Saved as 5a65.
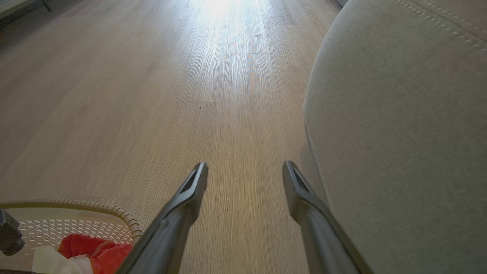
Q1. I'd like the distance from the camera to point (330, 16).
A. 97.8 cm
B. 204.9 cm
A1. A

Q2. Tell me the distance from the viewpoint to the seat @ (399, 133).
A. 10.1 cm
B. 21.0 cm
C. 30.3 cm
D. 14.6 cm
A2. D

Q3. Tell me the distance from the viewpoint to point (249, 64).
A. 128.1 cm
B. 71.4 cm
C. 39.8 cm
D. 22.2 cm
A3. B

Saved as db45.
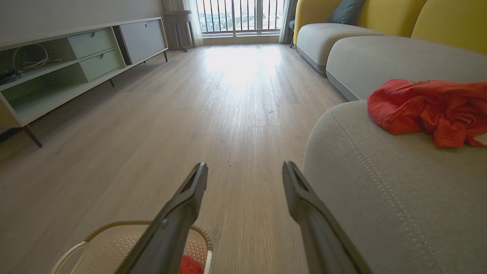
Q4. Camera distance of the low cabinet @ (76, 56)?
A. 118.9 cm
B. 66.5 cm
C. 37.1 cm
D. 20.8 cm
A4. A

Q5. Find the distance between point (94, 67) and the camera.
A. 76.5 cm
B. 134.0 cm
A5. B

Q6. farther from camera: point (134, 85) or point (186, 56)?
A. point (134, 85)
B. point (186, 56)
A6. B

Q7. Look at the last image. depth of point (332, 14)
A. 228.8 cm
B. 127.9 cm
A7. A

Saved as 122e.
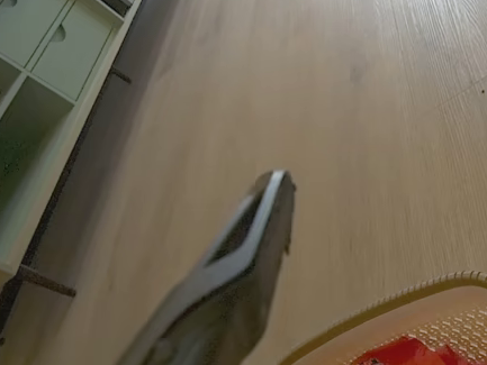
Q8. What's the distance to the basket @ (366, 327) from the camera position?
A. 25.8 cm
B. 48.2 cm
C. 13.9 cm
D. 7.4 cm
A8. B

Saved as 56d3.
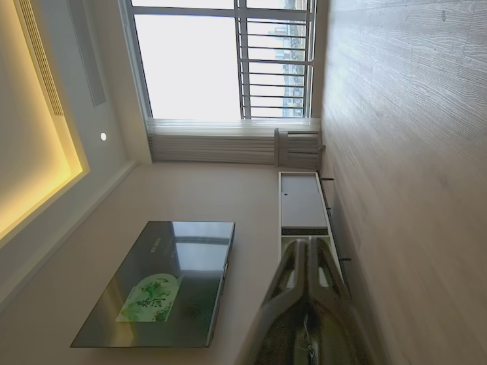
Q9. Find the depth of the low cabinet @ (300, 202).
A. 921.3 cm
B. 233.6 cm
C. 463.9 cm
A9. B

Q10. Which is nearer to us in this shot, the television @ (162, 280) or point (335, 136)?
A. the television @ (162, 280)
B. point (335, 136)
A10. A

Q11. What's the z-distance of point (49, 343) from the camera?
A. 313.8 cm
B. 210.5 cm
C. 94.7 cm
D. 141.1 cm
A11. B

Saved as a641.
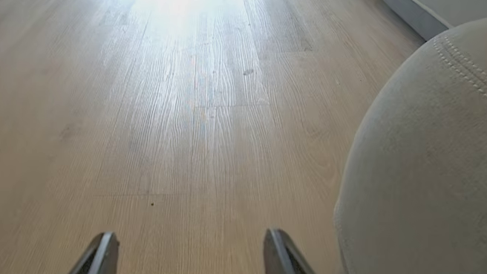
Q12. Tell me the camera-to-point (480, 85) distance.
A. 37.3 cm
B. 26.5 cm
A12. B

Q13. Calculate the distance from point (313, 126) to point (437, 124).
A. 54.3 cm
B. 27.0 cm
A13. A

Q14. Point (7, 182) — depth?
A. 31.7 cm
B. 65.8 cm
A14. B

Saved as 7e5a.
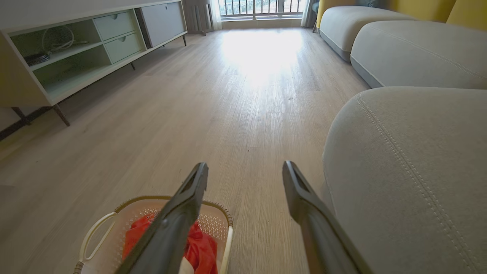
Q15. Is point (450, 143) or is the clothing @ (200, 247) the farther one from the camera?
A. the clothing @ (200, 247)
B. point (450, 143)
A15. A

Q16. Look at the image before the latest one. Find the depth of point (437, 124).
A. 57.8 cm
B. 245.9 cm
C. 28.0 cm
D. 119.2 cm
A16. C

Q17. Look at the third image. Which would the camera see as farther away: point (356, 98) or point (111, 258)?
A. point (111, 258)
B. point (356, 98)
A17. A

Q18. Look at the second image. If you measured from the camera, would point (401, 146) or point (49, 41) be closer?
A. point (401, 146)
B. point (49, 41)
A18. A

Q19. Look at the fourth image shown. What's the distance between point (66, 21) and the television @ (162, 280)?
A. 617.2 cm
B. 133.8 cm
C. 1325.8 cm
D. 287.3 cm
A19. D

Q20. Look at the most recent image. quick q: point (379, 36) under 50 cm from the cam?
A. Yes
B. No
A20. B

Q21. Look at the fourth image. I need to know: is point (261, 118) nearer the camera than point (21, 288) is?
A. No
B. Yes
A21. A

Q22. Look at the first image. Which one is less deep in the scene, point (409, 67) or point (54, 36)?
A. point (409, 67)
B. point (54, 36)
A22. A

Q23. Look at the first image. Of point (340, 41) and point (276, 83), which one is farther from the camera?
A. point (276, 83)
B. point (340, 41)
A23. A

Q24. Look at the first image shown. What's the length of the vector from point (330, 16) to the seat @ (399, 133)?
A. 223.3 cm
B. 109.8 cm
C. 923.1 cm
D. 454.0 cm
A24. B

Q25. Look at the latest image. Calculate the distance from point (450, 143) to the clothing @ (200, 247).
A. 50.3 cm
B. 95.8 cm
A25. A

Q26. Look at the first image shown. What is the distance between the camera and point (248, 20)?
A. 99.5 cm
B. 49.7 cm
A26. A

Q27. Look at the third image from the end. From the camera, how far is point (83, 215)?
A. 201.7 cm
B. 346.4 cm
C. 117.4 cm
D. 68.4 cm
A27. B

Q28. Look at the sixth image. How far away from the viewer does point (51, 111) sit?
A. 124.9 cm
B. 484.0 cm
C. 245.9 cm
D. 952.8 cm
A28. A

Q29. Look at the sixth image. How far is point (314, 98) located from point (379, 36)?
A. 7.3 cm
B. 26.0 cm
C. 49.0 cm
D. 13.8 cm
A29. C

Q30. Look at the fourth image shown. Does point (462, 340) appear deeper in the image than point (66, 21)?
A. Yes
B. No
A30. B

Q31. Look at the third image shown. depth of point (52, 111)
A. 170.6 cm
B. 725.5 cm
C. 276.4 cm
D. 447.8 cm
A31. A

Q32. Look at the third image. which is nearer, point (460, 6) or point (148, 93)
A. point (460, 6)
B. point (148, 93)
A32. A

